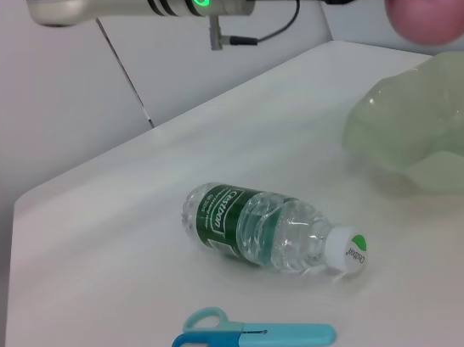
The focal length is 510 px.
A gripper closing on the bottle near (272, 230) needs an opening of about 5.8 cm.
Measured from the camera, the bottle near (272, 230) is 40.0 cm away.
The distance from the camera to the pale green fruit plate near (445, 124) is 52.3 cm.
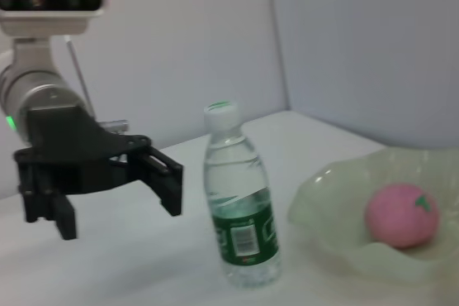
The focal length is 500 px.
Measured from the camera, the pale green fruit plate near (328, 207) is 54.1 cm away.
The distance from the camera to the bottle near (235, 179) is 44.1 cm.
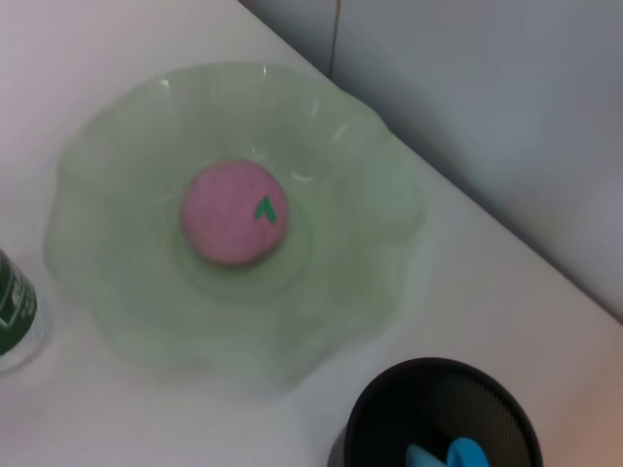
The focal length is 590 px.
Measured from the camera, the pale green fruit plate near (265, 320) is 37.1 cm away.
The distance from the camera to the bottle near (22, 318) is 31.8 cm.
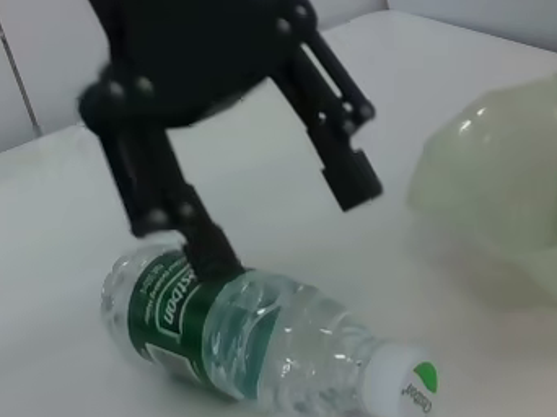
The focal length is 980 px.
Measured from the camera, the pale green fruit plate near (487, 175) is 54.2 cm away.
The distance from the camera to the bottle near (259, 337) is 43.0 cm.
